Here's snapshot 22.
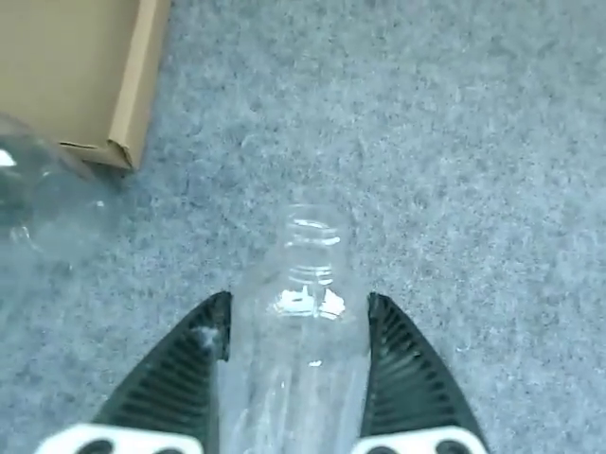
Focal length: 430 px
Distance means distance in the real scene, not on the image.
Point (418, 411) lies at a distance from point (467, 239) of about 15.3 centimetres.
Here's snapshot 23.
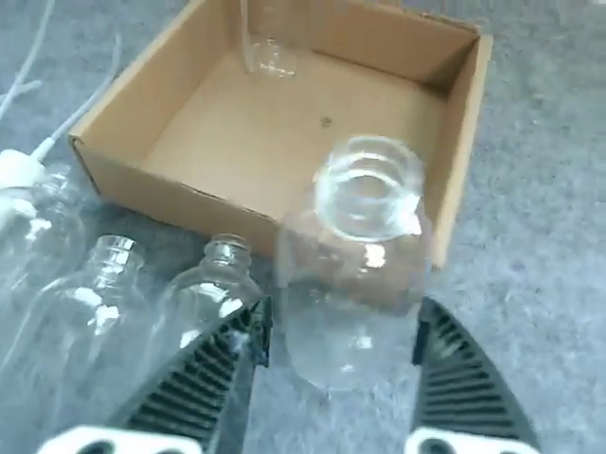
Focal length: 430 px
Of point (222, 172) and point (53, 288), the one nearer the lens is point (53, 288).
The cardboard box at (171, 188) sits 16.8 centimetres from the camera.
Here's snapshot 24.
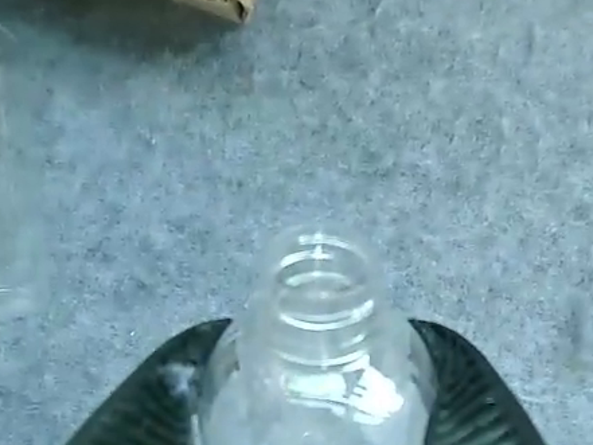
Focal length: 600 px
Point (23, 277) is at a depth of 22.6 centimetres.
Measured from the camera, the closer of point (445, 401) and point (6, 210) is point (445, 401).
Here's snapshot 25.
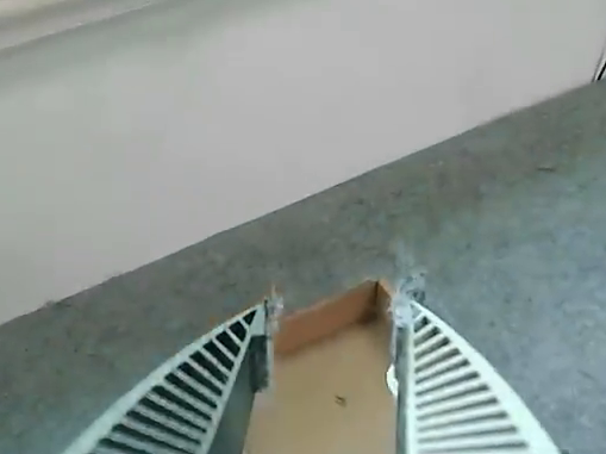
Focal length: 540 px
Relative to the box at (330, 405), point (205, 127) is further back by 6.9 centimetres.
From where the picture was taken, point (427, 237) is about 50.5 centimetres away.
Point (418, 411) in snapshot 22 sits 8.4 centimetres from the camera.
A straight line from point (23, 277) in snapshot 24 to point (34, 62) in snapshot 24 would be 7.5 centimetres long.
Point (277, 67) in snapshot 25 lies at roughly 46.6 centimetres from the camera.
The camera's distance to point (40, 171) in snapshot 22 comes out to 17.9 centimetres.
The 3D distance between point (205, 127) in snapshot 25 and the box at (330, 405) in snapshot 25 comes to 25.2 centimetres.
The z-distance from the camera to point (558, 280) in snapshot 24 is 23.3 centimetres.
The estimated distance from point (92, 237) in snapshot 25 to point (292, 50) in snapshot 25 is 24.0 centimetres.
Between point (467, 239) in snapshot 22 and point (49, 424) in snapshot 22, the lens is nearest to point (49, 424) in snapshot 22.
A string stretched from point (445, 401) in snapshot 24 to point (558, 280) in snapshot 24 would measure 15.7 centimetres.
